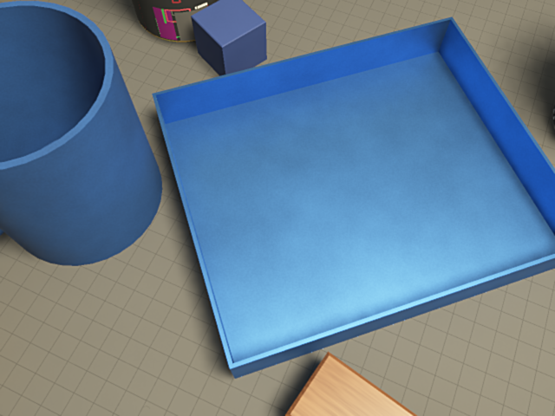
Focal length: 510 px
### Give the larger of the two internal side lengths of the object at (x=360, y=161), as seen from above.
180 mm

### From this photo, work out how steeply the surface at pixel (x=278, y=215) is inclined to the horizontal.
0°

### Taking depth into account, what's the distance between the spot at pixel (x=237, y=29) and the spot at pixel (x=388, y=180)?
123 mm

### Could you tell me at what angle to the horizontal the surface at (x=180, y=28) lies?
90°

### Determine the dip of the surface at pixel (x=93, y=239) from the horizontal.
90°

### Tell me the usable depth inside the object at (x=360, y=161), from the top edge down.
27 mm

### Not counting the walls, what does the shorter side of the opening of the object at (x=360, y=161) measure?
150 mm

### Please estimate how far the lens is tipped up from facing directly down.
27°

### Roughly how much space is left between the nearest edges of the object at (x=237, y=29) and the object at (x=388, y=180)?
17 mm

